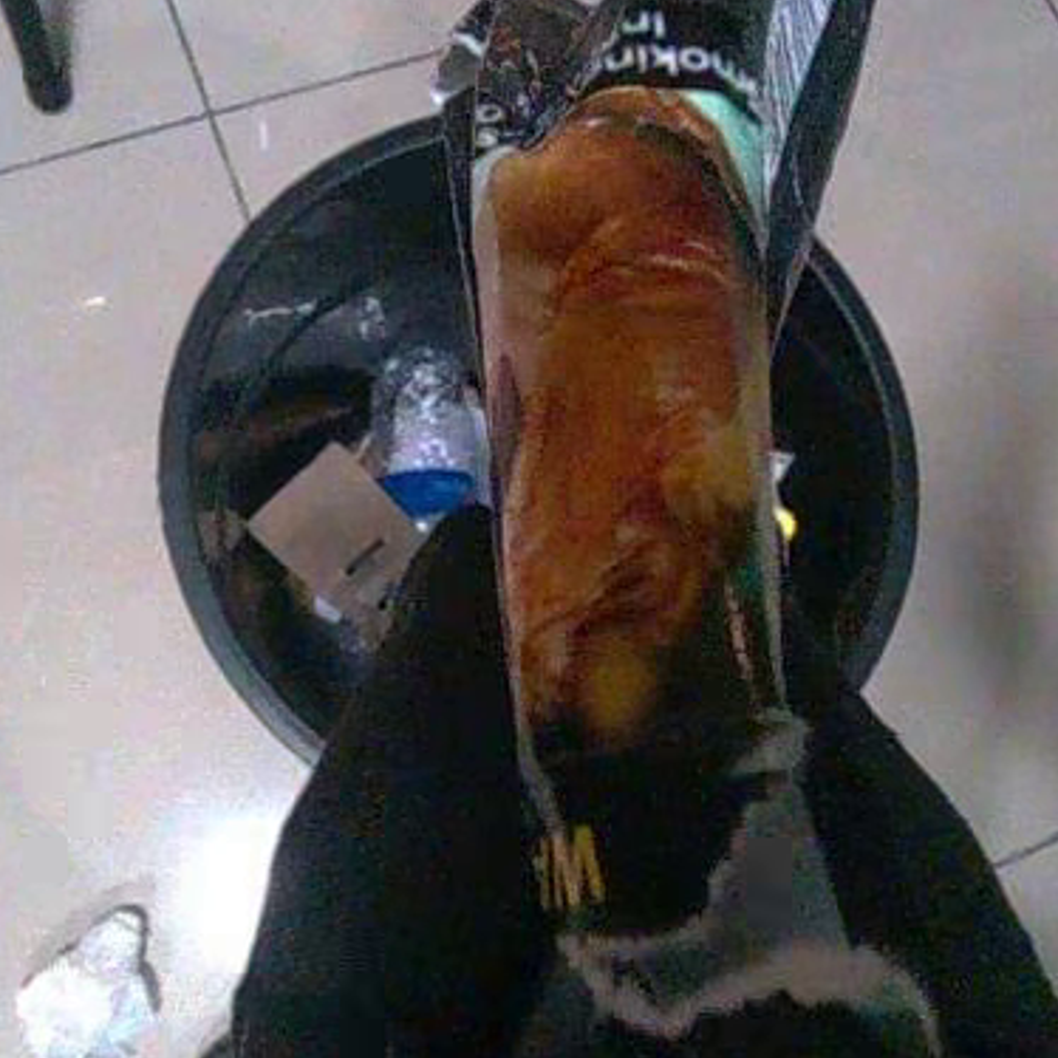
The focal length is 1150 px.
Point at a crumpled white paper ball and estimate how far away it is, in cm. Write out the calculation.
Location: (89, 994)
Endpoints: (63, 954), (137, 1039)
Span in pixels = sqrt((137 - 63)^2 + (1039 - 954)^2) = 113 px
True span: about 5.3 cm
Distance from the camera = focal length * true span / span in pixels = 1150 * 5.3 / 113 = 53.9 cm
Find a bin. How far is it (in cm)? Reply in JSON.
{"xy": [207, 405], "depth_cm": 38.9}
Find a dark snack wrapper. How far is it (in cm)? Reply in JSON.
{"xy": [632, 417], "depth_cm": 6.0}
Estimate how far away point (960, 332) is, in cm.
70.7
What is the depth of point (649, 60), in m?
0.07
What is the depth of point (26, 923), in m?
0.56
